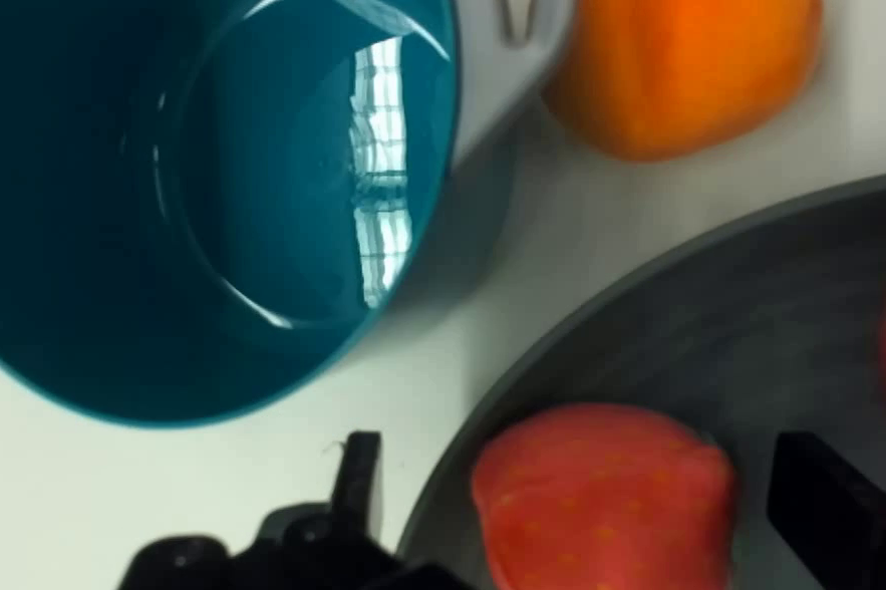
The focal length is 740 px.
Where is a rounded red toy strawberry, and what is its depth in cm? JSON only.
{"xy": [604, 527], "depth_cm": 13.7}
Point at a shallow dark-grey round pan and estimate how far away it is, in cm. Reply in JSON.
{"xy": [719, 365], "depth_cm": 16.9}
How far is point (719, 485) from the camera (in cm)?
13.9
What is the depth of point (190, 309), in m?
0.200
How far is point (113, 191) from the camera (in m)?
0.193
